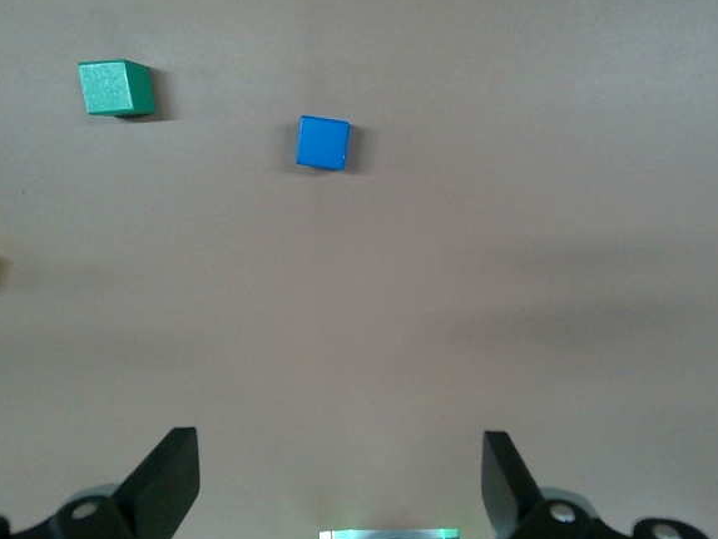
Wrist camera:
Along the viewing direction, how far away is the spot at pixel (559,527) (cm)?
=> About 9.9 cm from the camera.
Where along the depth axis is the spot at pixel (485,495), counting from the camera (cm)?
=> Roughly 14.4 cm from the viewpoint.
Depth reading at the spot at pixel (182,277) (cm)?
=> Somewhere near 59.5 cm.
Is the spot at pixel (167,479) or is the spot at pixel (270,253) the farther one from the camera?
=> The spot at pixel (270,253), by depth.
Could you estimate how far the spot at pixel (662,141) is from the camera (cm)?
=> It's 53.4 cm away.
